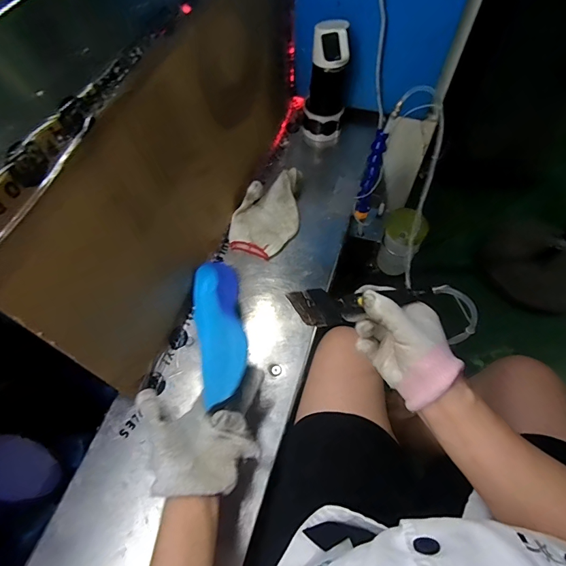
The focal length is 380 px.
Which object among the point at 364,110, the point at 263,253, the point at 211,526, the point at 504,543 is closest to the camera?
the point at 504,543

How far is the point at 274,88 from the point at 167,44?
352 mm

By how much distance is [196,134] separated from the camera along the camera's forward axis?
0.498 metres

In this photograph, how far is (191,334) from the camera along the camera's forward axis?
572 mm

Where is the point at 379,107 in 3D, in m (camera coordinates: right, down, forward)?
(0.194, -0.351, 0.762)

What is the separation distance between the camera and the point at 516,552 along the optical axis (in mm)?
244

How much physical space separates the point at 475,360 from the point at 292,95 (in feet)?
3.132

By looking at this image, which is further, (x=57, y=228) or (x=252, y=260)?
(x=252, y=260)

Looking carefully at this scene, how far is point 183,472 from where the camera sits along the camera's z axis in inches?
15.76

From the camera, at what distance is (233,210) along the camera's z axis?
66.9cm

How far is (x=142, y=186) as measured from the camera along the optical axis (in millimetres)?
418

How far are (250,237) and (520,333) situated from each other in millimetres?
1090

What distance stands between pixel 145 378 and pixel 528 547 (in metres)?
0.438

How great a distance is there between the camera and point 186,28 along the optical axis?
1.423 feet

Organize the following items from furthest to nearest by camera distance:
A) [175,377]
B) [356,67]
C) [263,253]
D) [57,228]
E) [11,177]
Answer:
[356,67] > [263,253] > [175,377] > [57,228] > [11,177]

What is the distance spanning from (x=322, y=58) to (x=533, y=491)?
660mm

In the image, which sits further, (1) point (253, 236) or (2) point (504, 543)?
(1) point (253, 236)

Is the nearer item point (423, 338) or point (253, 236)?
point (423, 338)

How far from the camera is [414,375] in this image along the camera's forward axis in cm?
34.1

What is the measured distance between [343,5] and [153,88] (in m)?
0.439

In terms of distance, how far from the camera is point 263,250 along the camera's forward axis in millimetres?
631

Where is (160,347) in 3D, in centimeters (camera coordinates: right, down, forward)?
(-17.2, 9.0, 53.4)

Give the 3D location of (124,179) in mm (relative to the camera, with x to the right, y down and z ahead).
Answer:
(-163, -106, 390)
